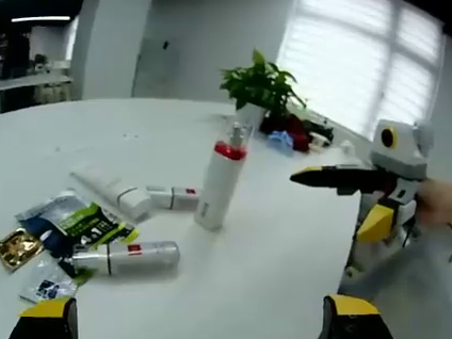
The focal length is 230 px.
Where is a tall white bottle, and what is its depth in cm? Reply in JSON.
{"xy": [227, 160], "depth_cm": 28.0}
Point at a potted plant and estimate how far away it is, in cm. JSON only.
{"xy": [260, 87], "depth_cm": 82.6}
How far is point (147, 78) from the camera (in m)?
3.034
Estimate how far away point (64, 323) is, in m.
0.072
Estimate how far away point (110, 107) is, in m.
0.878
